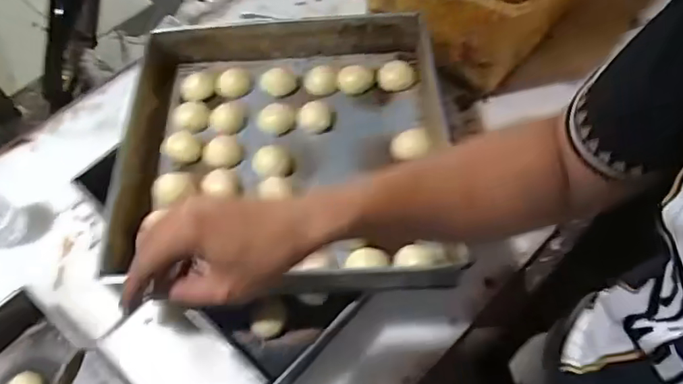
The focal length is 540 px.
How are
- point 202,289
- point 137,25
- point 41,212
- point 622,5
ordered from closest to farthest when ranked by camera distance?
point 202,289
point 41,212
point 622,5
point 137,25

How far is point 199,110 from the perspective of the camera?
2.504 feet

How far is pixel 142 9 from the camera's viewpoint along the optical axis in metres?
2.488

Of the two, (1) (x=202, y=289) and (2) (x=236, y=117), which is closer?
(1) (x=202, y=289)

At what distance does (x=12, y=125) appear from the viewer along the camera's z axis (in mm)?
2159

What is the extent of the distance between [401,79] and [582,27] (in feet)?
1.263

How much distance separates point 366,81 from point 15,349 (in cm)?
60.4

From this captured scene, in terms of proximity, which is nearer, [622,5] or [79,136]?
[79,136]

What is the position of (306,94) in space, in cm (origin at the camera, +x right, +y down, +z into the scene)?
(-5.3, -14.7, 79.9)

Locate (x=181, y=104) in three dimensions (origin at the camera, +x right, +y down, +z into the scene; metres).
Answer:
(-0.237, -0.129, 0.777)

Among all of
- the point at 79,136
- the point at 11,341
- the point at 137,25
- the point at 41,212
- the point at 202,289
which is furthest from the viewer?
the point at 137,25

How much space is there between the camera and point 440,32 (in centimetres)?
78.8

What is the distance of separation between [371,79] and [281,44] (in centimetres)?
14.9

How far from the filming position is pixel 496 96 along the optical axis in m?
0.890

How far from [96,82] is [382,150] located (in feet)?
7.136

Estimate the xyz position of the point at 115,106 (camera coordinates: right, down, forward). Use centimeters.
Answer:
(-40.7, -15.3, 93.5)

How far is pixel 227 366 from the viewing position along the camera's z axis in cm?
66.1

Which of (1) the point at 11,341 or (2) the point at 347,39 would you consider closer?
(1) the point at 11,341

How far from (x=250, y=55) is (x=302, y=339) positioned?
1.449 ft

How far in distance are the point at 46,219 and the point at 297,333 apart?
435 mm

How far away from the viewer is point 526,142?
0.456 meters

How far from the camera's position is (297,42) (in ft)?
2.690

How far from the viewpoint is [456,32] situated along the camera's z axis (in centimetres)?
78.5
